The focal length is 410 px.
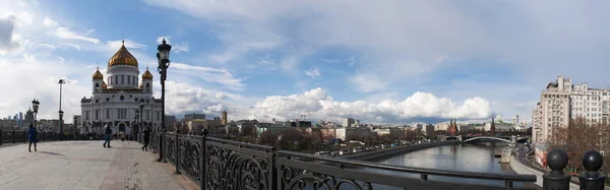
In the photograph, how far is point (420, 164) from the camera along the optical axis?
66.8 meters

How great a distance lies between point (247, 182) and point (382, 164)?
2633 mm

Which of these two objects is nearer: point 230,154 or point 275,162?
point 275,162

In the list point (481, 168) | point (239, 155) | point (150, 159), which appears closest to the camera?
point (239, 155)

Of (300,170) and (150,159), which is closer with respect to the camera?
(300,170)

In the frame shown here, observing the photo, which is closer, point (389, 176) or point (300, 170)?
point (389, 176)

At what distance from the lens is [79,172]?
9727 mm

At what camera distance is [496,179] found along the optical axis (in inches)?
94.3

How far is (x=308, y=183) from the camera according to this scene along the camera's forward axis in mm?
4004

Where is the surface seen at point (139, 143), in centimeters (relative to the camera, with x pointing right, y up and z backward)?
(-1218, -360, -3045)

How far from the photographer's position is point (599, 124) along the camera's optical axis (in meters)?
57.2

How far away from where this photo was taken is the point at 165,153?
1357 centimetres

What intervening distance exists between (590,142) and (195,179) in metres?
56.0

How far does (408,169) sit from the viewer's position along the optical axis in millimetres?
2924

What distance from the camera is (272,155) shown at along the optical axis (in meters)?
4.55

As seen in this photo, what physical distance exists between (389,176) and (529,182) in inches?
35.1

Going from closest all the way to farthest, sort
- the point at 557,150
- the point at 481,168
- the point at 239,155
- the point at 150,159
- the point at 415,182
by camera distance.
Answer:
the point at 557,150 → the point at 415,182 → the point at 239,155 → the point at 150,159 → the point at 481,168

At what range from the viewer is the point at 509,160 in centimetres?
7225

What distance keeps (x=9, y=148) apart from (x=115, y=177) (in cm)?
1307

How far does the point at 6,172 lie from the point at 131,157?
556cm

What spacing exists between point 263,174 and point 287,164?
0.59m

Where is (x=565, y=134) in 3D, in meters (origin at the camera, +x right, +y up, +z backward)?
(36.88, -5.61, -58.41)

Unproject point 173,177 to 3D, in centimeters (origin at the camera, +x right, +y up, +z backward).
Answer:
(-303, -189, -949)
